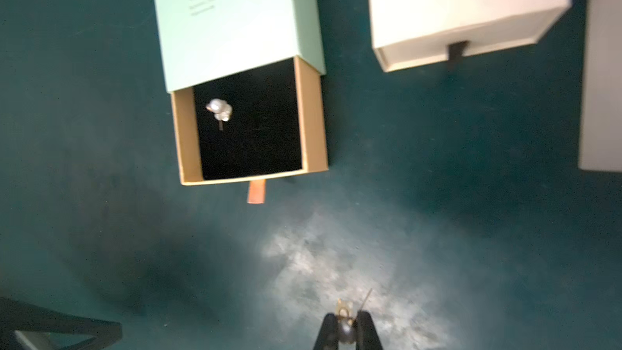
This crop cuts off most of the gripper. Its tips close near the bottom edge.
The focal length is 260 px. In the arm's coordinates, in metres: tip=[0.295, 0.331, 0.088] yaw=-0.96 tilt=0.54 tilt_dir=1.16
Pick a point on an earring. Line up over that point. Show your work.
Earring: pixel (219, 109)
Spot straight below the gripper: (349, 334)
Error right in the image ~ -0.097 m
Error up in the image ~ 0.092 m
Image right, in the arm's axes = (cos(yaw), sin(yaw)) = (cos(-0.96), sin(-0.96)) = (0.574, -0.819)
Image up, in the arm's axes = (-sin(yaw), cos(yaw)) = (0.819, 0.574)
Move = error right * image right + error up * image up = -0.097 * (0.574, -0.819) + 0.092 * (0.819, 0.574) = (0.020, 0.132) m
Target = tip + move = (0.295, 0.331) + (0.020, 0.132) = (0.315, 0.463) m
Distance to move = sqrt(0.020**2 + 0.132**2) = 0.134 m
Lined up before moving (within 0.02 m)? 0.134 >= 0.02, so no
